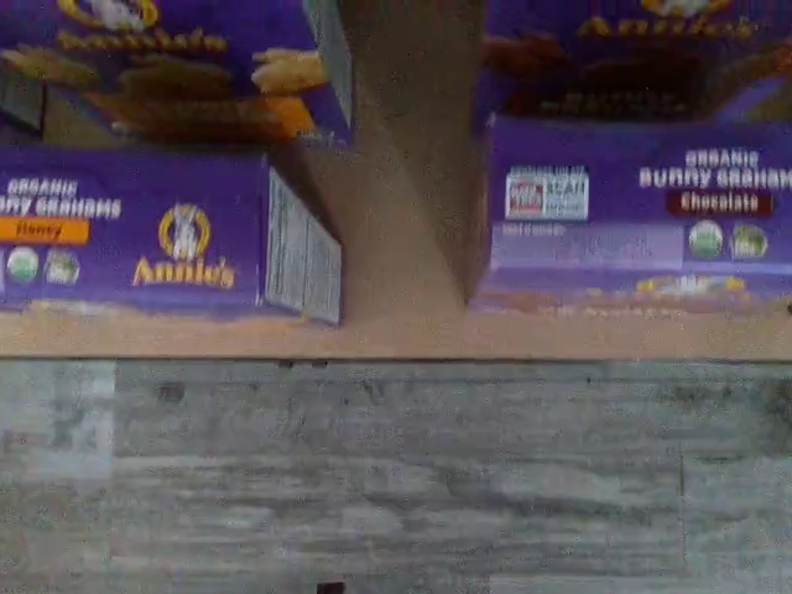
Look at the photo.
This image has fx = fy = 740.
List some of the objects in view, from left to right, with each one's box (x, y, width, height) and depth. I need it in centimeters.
1. purple cracker box: [0, 147, 342, 177], 23.2 cm
2. purple cracker box: [0, 0, 353, 145], 32.7 cm
3. purple cracker box: [471, 118, 321, 196], 22.4 cm
4. purple cracker box: [475, 0, 317, 129], 31.9 cm

